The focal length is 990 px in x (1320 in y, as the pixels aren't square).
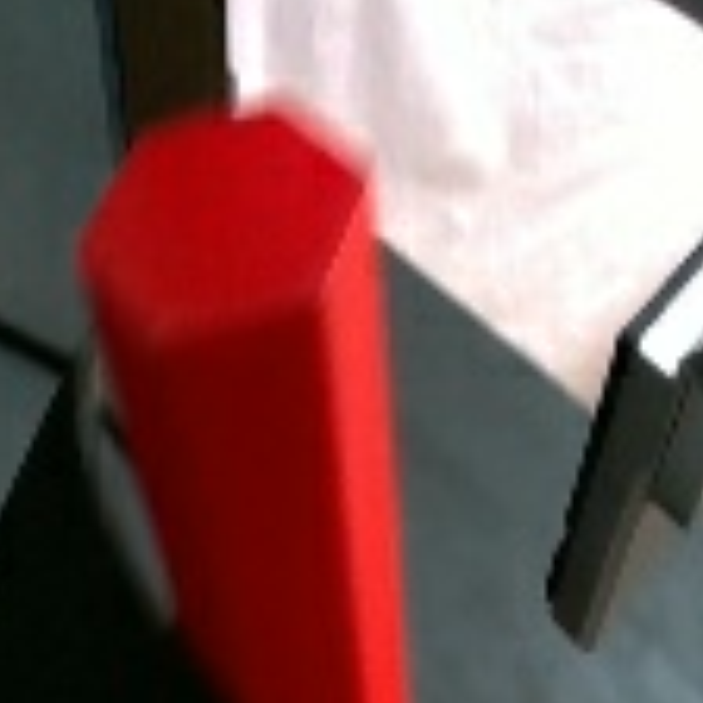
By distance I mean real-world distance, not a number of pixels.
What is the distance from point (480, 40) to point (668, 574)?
384 mm

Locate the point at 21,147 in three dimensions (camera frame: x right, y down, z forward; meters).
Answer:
(-0.170, -0.078, 0.513)

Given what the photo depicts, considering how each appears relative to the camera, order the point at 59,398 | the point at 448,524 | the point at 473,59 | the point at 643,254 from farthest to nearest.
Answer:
1. the point at 473,59
2. the point at 643,254
3. the point at 448,524
4. the point at 59,398

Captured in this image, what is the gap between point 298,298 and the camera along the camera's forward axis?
12.4 centimetres

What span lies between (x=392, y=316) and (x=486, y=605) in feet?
0.532

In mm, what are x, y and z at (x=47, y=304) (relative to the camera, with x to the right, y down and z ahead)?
(-159, -18, 514)

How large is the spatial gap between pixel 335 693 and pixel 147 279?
0.067 metres

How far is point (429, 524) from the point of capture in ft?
1.519

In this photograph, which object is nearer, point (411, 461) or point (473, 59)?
point (411, 461)

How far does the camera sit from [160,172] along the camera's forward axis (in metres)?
0.142

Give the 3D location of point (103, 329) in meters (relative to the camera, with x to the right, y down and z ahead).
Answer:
(-0.033, -0.002, 0.132)

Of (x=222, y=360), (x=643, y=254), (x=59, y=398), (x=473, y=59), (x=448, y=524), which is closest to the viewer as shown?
(x=222, y=360)

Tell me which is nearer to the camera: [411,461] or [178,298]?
[178,298]

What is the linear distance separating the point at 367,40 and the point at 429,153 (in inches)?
3.73

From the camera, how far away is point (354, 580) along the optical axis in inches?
5.99

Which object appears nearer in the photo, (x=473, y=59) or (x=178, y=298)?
(x=178, y=298)

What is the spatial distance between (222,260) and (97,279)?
0.017m

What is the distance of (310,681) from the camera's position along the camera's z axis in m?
0.162

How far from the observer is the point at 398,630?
18.5 centimetres

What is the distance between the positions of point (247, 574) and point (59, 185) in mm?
422

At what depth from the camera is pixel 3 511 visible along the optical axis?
7.74 inches

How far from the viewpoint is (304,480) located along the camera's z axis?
0.452 ft

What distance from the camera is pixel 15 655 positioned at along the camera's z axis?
0.612ft
